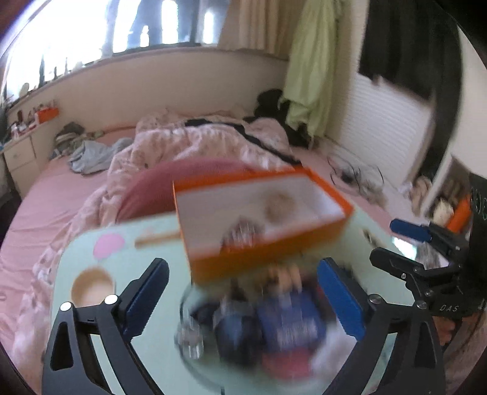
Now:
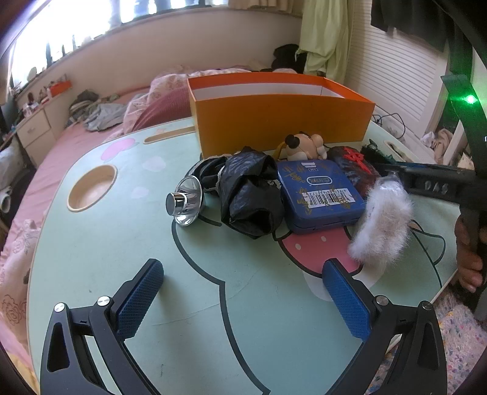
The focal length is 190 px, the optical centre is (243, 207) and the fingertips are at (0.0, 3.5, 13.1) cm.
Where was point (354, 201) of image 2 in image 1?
[316, 333]
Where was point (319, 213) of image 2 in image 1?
[288, 348]
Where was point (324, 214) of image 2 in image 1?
[292, 347]
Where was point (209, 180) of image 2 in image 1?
[206, 321]
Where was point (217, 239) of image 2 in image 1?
[217, 362]
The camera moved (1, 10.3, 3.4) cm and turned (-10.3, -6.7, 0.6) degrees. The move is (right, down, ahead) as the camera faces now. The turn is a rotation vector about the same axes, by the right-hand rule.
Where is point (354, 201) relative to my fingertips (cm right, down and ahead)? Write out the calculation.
Match in image 1: (316, 333)
Lens distortion: too large to triangulate
Estimated depth ≈ 12.5 cm
Right of the camera ≈ 8.4 cm
Down from the camera ≈ -0.5 cm
Offset = (right, down, depth) - fingertips = (8.4, -0.5, 12.5) - (0.0, 3.5, 13.1) = (8.4, -4.0, -0.6) cm
Would closing now pinch that exact spot? no
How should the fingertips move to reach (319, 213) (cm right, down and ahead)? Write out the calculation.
Match in image 1: (288, 348)
Lens distortion: too large to triangulate
Estimated depth ≈ 11.9 cm
Right of the camera ≈ 5.1 cm
Down from the camera ≈ 0.4 cm
Offset = (right, down, depth) - fingertips = (5.1, 0.4, 11.9) - (0.0, 3.5, 13.1) = (5.1, -3.1, -1.2) cm
Would closing now pinch that exact spot? no
